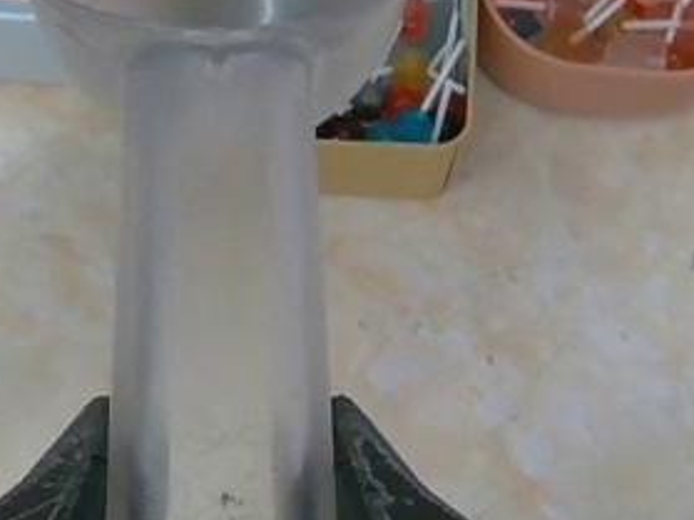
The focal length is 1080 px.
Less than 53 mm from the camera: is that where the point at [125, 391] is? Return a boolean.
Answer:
false
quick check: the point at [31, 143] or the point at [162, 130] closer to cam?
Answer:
the point at [162, 130]
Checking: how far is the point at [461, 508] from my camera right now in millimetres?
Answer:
378 mm
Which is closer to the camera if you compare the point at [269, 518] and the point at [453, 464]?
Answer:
the point at [269, 518]
